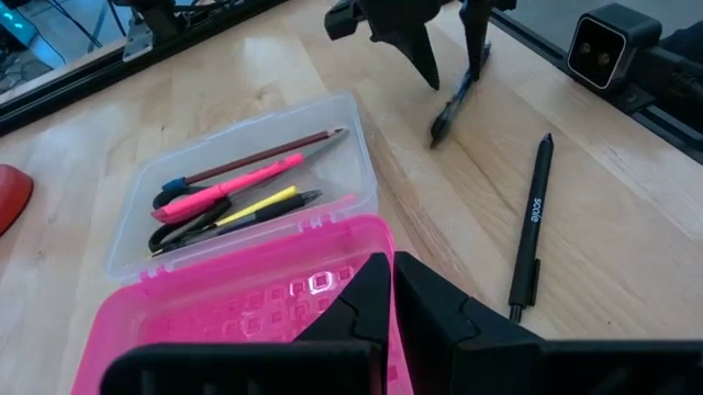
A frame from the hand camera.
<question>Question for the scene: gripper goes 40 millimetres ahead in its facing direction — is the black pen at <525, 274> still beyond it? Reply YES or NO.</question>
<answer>YES</answer>
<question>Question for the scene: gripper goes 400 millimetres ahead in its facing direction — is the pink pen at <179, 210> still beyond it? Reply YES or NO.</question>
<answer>NO</answer>
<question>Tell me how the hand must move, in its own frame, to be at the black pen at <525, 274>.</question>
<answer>9.3 centimetres to the right, 5.9 centimetres down and 8.9 centimetres forward</answer>
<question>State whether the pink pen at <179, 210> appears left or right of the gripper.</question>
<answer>left</answer>
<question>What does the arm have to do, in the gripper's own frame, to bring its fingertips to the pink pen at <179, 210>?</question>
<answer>16.2 centimetres to the left, 5.6 centimetres down and 18.8 centimetres forward</answer>
